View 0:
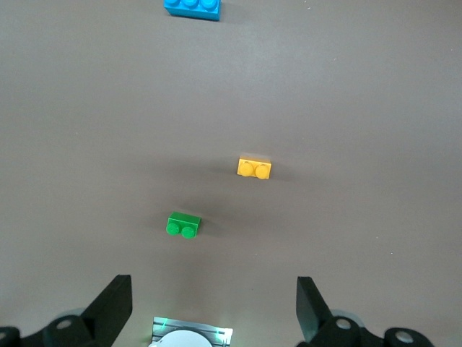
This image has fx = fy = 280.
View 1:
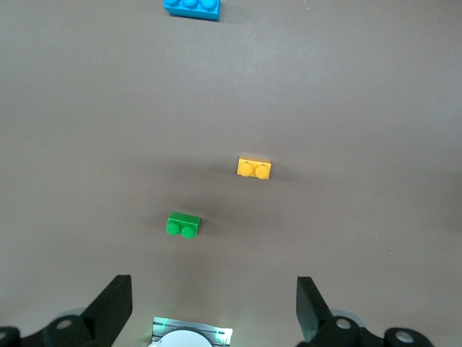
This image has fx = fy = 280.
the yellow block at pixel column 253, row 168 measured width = 3.5cm
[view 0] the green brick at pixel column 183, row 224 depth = 58.5cm
